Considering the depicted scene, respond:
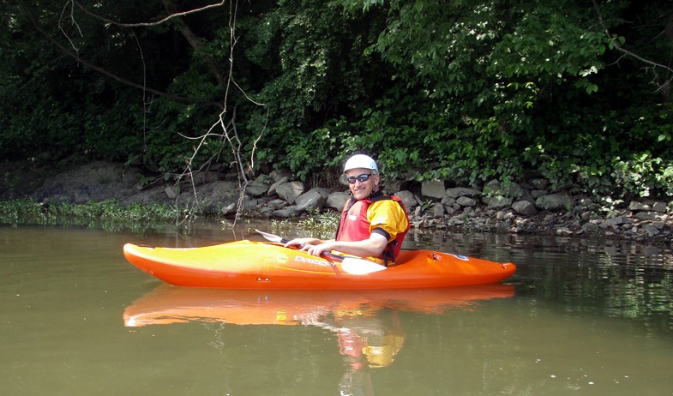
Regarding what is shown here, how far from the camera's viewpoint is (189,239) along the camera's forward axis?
7.71 metres

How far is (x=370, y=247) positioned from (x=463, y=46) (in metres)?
4.22

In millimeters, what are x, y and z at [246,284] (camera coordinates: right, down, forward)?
(-679, 650, 4930)

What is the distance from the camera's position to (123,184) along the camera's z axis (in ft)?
39.2

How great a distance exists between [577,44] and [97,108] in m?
10.1

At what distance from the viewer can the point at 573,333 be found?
383 cm

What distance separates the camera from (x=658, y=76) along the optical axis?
9.52m

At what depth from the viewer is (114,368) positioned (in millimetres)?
3064

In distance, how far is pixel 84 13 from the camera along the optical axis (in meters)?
11.6

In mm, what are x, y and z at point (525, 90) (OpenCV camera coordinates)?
(2777, -1577, 9578)

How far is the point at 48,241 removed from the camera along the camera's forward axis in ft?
23.6

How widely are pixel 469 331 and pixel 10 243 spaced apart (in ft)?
17.5

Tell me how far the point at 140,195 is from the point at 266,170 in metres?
2.27

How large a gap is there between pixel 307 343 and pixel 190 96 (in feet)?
30.4

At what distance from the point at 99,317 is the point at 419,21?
5035mm

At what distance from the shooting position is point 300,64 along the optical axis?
1067 centimetres

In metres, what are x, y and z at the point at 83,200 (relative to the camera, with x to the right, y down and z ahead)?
(-4.47, 0.04, 11.55)

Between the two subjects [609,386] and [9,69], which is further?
[9,69]

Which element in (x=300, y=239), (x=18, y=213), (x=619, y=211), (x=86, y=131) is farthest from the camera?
(x=86, y=131)

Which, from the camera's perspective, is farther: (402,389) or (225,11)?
(225,11)

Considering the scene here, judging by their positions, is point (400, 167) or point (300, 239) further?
point (400, 167)

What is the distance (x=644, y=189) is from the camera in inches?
344

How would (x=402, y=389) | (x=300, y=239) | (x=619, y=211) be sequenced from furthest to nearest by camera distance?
(x=619, y=211) > (x=300, y=239) > (x=402, y=389)
